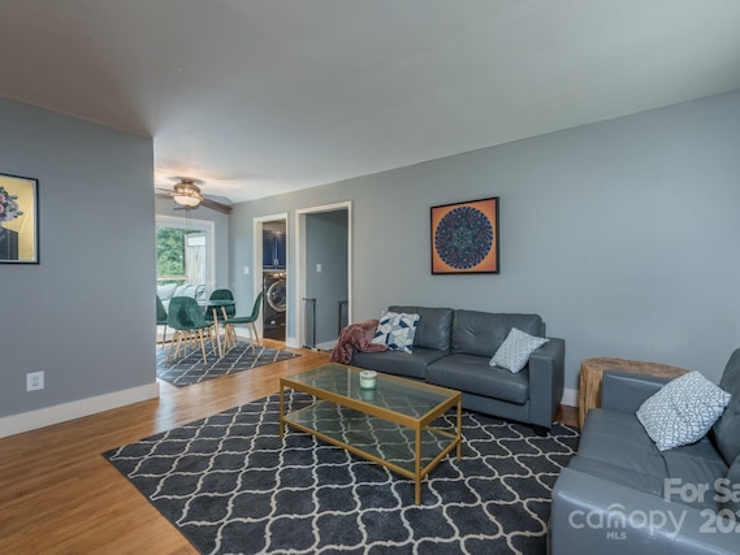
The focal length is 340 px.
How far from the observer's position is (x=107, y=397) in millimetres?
2954

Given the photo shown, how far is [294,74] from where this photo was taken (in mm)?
2145

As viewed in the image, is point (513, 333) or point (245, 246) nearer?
point (513, 333)

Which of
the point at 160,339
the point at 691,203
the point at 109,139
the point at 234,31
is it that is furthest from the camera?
the point at 160,339

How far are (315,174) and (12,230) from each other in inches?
110

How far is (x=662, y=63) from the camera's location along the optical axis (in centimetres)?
193

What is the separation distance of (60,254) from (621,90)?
428cm

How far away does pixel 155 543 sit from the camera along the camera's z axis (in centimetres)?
150

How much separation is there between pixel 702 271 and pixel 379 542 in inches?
109

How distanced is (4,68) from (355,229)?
3.13 meters

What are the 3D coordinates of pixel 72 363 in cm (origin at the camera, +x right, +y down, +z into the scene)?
(-236, 68, 280)

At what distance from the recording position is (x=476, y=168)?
3.39 m

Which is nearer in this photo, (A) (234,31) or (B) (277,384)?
(A) (234,31)

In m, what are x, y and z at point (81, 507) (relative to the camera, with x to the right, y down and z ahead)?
(-1.43, 1.14, 1.75)

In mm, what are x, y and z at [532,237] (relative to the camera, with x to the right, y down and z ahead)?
(1499, -369, 3070)

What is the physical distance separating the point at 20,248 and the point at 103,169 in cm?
85

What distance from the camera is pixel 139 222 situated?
3.16 m

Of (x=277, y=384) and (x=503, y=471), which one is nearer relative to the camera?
(x=503, y=471)

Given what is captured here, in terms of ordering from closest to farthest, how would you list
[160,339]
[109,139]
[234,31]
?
[234,31] < [109,139] < [160,339]

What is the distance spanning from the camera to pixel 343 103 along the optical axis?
2494mm

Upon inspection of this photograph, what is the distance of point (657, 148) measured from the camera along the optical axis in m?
2.48

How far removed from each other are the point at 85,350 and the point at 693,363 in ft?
15.4

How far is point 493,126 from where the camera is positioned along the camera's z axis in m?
2.84
